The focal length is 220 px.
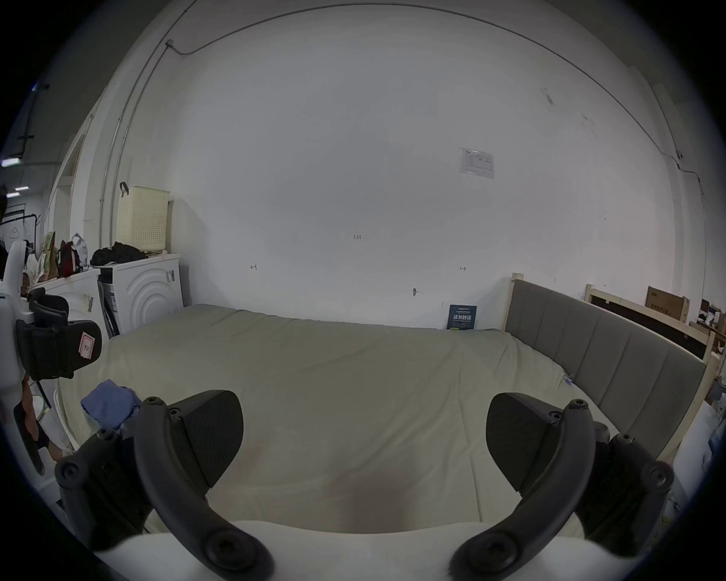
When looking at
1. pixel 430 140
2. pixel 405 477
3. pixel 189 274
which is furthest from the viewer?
pixel 189 274

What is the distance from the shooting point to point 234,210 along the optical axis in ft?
3.886

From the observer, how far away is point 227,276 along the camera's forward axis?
1282 mm

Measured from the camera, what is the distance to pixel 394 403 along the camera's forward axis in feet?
1.835

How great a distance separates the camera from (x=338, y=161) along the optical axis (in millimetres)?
1085

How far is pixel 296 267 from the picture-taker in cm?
123.0

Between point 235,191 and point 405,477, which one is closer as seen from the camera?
point 405,477

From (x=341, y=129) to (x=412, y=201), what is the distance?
60.1 centimetres

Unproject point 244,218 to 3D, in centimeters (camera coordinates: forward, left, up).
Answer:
(119.3, 74.2, 44.8)

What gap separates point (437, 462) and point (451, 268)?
1007 mm

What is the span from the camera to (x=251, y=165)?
3.661 feet

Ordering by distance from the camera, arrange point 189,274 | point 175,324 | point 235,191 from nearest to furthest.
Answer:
point 175,324 → point 235,191 → point 189,274

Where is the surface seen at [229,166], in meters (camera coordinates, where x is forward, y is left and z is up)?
(1.121, 0.891, 0.826)

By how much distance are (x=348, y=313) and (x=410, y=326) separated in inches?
14.71

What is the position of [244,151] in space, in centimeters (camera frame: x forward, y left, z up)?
(109.5, 77.1, 90.1)

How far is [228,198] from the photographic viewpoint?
1.171 m

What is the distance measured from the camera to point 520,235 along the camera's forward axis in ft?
3.555

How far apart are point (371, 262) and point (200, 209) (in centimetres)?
126.8

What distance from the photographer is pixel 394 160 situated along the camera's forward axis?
106.3cm

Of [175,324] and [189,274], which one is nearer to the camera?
[175,324]

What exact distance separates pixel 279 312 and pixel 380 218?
0.827 meters

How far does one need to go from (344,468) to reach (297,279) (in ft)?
3.450

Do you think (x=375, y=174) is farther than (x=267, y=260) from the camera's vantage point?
No
